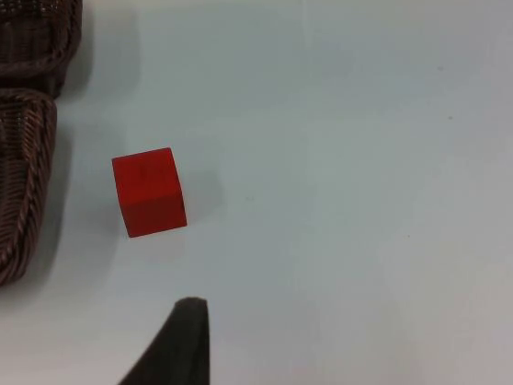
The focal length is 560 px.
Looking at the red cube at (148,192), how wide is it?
Approx. 4.8 cm
